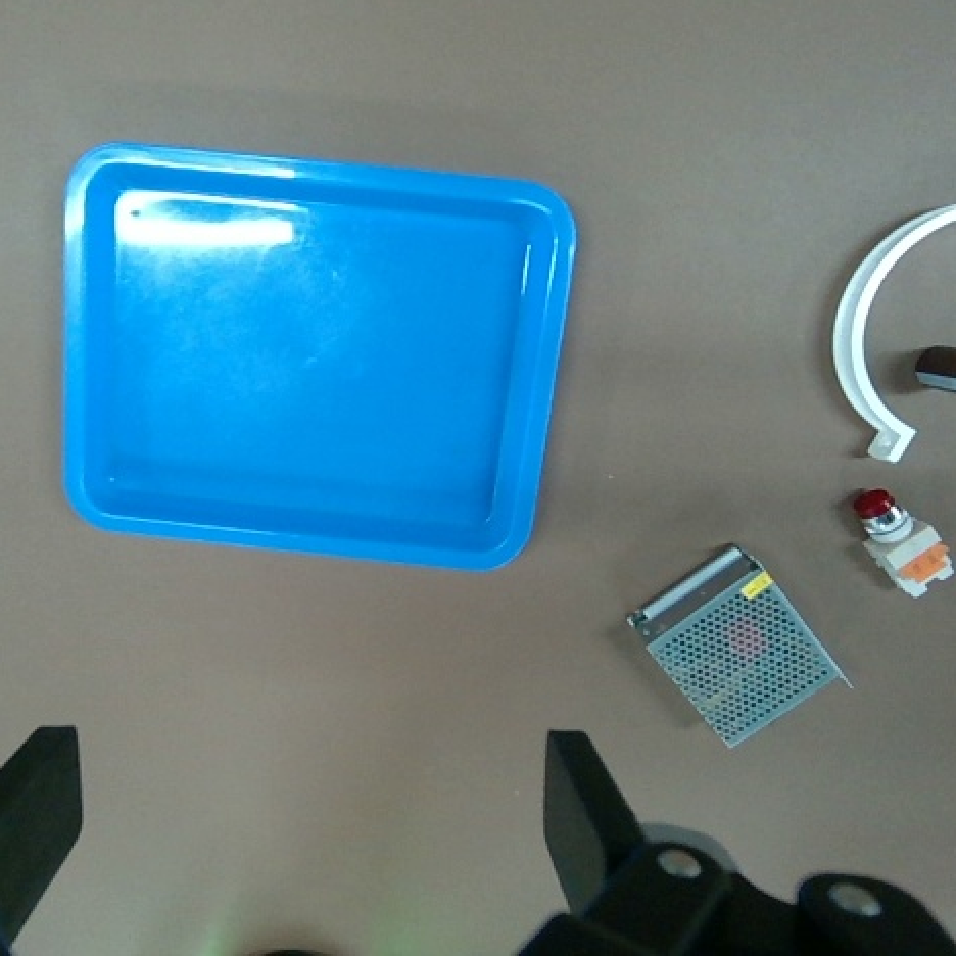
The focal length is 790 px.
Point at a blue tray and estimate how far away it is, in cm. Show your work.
Location: (311, 348)
Edges: (67, 331), (552, 380)
Apparent size = sqrt((552 - 67)^2 + (380 - 331)^2) = 487 px
Physical size ≈ 33.2 cm
Depth = focal length * physical size / apparent size = 790 * 33.2 / 487 = 53.9 cm
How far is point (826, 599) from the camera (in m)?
0.600
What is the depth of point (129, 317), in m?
0.561
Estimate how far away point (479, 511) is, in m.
0.589
